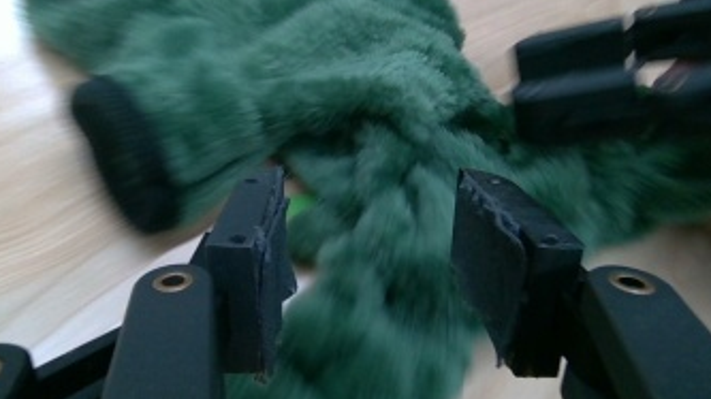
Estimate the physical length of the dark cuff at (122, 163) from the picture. 0.049 m
